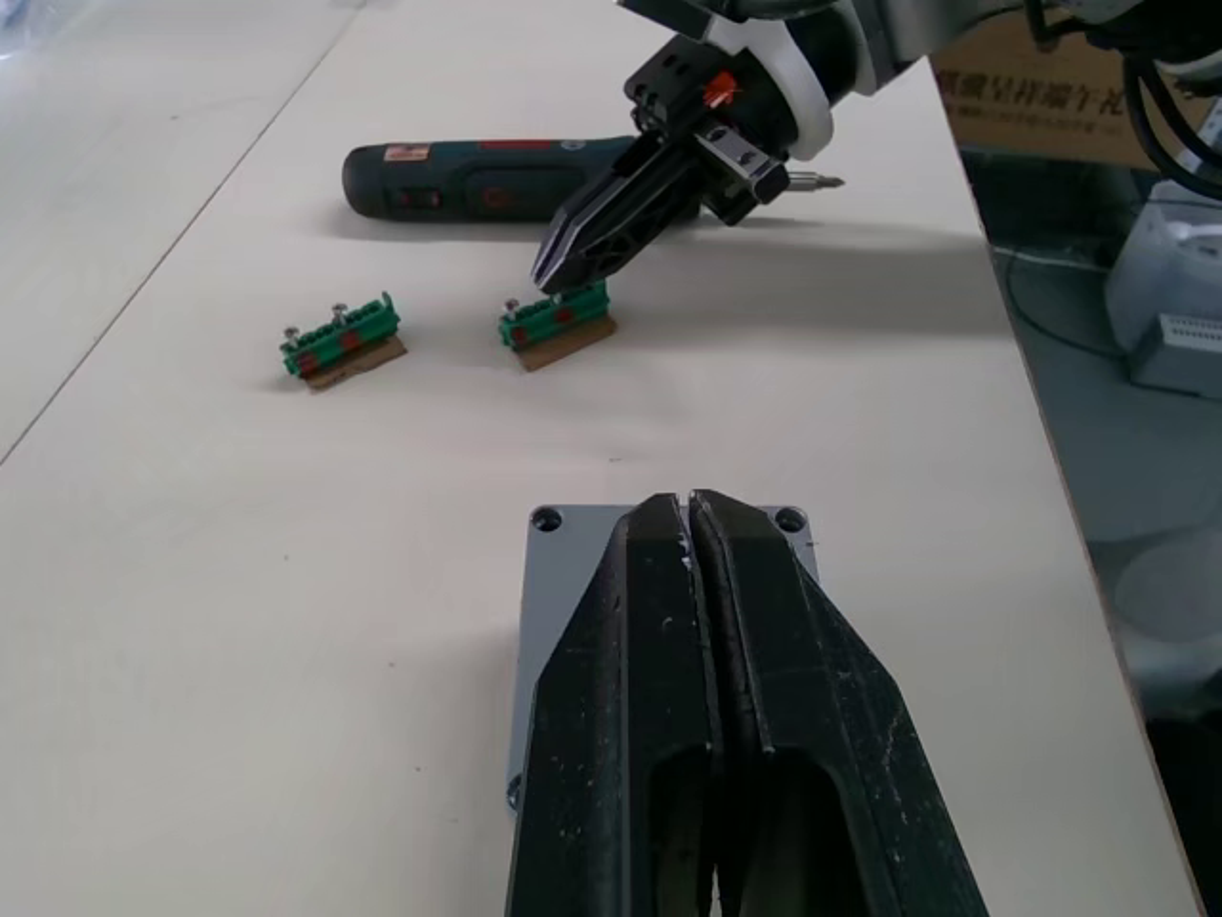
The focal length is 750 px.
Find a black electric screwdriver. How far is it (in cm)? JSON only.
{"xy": [480, 176], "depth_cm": 34.7}
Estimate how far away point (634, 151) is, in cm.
28.1
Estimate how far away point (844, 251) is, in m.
0.350
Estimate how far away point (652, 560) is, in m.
0.074
